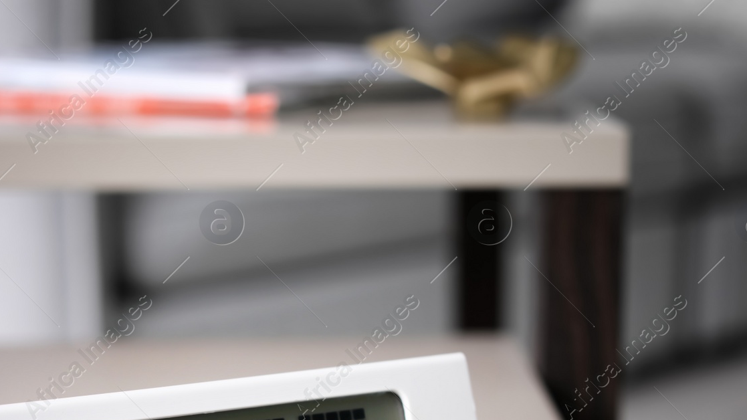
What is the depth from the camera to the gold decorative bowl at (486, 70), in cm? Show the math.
Edges: (367, 46), (579, 55)
True span across the view ≈ 9.5 cm
Apparent span = √((579 - 367)² + (55 - 46)²) = 212 px
Focal length ≈ 2560 px
Distance = focal length · true span / apparent span = 2560 · 9.5 / 212 = 114.7 cm
